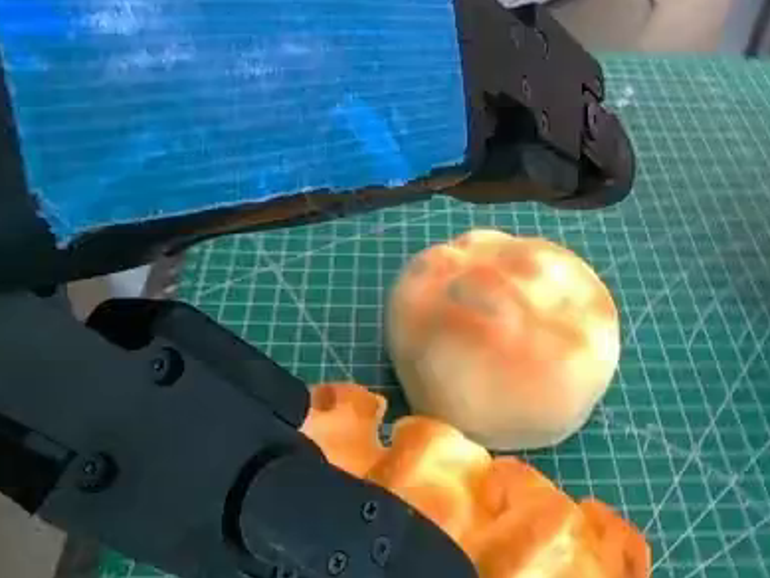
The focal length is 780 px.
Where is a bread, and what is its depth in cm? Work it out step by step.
Position in the image: (503, 325)
Endpoints: (396, 282), (607, 388)
Apparent span = √((607 - 396)² + (388 - 282)²) = 236 px
Physical span ≈ 7.4 cm
Distance = focal length × physical span / apparent span = 780 × 7.4 / 236 = 24.5 cm
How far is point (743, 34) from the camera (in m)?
1.218
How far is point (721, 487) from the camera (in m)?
0.251
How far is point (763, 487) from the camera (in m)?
0.253
